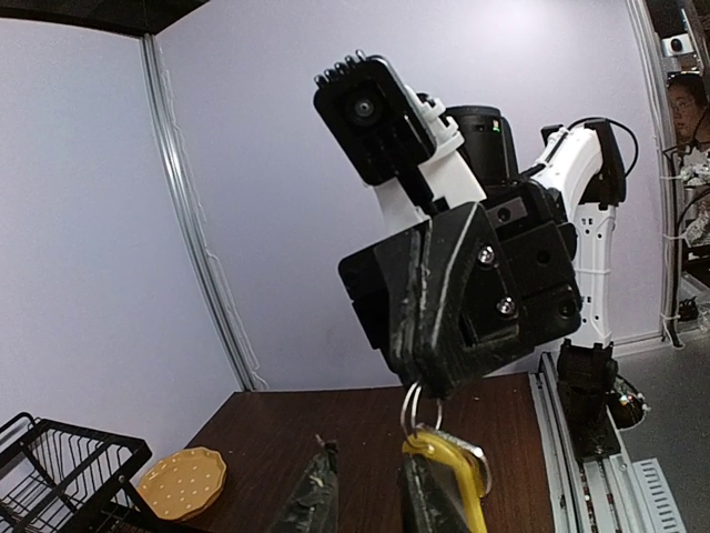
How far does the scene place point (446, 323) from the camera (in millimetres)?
94

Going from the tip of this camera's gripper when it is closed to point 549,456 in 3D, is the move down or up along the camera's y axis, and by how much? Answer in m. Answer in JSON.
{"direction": "down", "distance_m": 0.212}

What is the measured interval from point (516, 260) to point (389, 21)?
0.634 meters

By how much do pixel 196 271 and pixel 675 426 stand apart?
1014 mm

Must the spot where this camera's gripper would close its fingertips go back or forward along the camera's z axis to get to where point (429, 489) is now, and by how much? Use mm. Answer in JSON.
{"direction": "back", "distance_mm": 23}

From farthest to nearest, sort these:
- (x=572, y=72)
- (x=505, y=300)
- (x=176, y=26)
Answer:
(x=176, y=26)
(x=572, y=72)
(x=505, y=300)

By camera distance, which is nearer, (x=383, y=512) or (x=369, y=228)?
(x=383, y=512)

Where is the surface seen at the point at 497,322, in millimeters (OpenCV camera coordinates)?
(51, 17, 137)

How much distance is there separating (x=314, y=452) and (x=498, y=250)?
0.589m

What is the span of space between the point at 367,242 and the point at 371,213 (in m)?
0.059

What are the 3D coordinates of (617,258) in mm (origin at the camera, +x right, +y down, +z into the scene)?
(485, -38, 609)

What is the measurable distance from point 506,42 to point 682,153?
38.2 cm

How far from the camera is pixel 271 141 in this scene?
0.719 metres

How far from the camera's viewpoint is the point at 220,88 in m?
0.706

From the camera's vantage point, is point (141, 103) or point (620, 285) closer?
point (620, 285)

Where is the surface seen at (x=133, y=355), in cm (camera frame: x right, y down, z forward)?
(-45.7, 15.3, 62.8)

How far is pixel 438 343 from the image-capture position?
0.288 feet

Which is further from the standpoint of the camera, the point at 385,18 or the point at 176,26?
the point at 176,26

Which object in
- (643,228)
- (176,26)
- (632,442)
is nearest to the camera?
(632,442)

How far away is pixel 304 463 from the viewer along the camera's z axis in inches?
23.20

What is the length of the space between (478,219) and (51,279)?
672 mm

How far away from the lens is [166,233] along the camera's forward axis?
77.0cm

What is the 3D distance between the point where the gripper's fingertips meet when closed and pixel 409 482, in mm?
20

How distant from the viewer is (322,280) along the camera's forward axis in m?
0.793

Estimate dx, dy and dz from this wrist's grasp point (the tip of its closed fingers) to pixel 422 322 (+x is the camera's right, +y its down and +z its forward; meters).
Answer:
(0.014, -0.041, 0.002)

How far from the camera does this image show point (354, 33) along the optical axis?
1.979 ft

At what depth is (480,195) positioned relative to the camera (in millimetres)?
170
